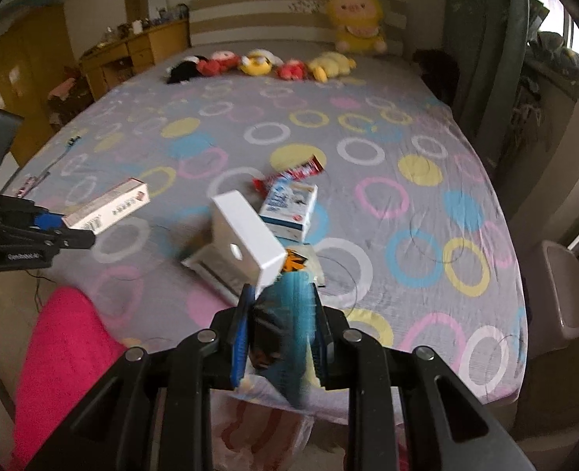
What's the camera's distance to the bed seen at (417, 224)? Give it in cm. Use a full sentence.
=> Measured from the camera, the bed seen at (417, 224) is 36.7 cm away.
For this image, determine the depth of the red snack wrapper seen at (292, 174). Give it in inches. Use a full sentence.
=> The camera sees the red snack wrapper seen at (292, 174) at a depth of 15.5 in.
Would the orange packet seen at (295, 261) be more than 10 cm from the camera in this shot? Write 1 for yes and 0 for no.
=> 1
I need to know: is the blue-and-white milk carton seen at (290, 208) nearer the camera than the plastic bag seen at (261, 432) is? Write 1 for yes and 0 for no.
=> 1
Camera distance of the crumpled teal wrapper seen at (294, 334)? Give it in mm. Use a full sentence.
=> Looking through the camera, the crumpled teal wrapper seen at (294, 334) is about 84 mm away.
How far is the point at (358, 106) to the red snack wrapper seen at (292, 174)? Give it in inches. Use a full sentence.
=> The real-world distance between the point at (358, 106) and the red snack wrapper seen at (292, 174) is approximately 17.0 in.
